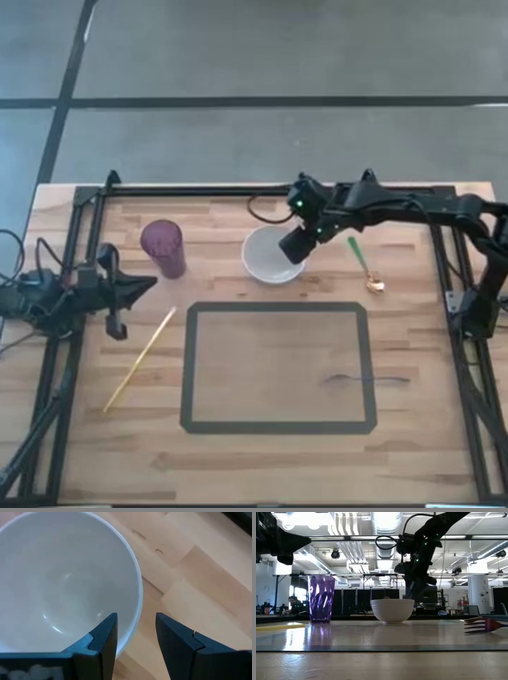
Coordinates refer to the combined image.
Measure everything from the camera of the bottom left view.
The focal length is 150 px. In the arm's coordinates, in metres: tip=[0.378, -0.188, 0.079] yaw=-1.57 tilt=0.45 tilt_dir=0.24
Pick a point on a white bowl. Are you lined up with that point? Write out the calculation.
White bowl: pixel (57, 582)
Going straight down, the gripper lands at: (141, 614)
Offset right in the image: about -0.105 m
Offset up in the image: about 0.041 m
Image right, in the arm's axes = (cos(yaw), sin(yaw)) = (cos(-1.57), sin(-1.57)) = (0.001, -1.000)
Image up, in the arm's axes = (-sin(yaw), cos(yaw)) = (1.000, 0.001)
Move = offset right * image right + offset up * image up = -0.105 * (0.001, -1.000) + 0.041 * (1.000, 0.001) = (0.041, 0.105) m
Goal = tip + move = (0.378, -0.188) + (0.041, 0.105) = (0.419, -0.083) m
Length of the move = sqrt(0.041^2 + 0.105^2) = 0.113 m
Lined up (within 0.02 m)? 0.113 >= 0.02, so no
